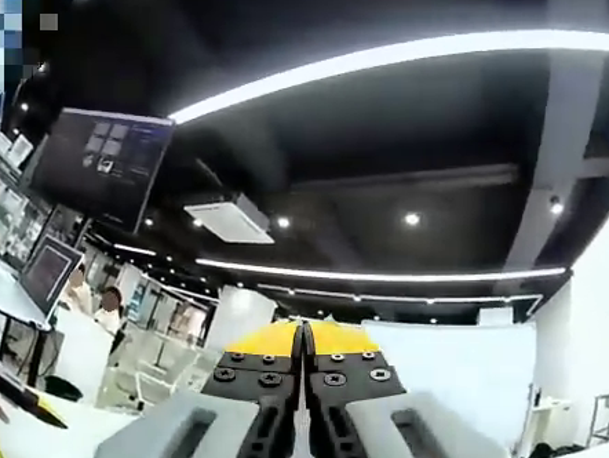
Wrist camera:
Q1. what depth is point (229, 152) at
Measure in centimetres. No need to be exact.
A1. about 293 centimeters

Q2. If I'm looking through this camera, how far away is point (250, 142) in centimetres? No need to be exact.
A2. about 276 centimeters

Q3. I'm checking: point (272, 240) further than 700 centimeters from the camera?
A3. no

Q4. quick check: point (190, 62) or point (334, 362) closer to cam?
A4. point (334, 362)

